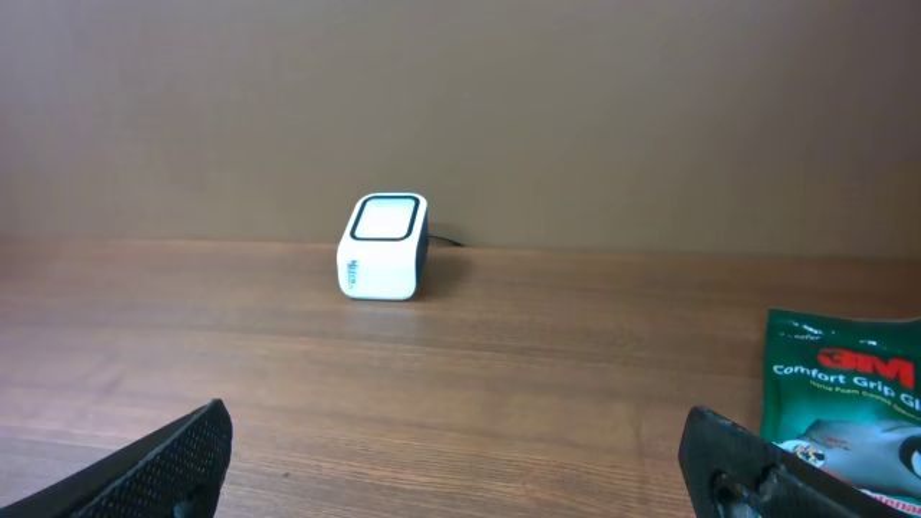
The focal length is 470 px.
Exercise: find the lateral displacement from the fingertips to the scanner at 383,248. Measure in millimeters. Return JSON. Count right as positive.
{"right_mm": -82}
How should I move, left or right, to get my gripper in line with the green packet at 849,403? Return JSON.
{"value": "right"}
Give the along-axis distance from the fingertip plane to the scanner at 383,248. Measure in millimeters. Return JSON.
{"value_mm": 394}
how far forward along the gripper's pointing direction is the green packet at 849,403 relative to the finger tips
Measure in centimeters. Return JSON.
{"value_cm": 18.5}
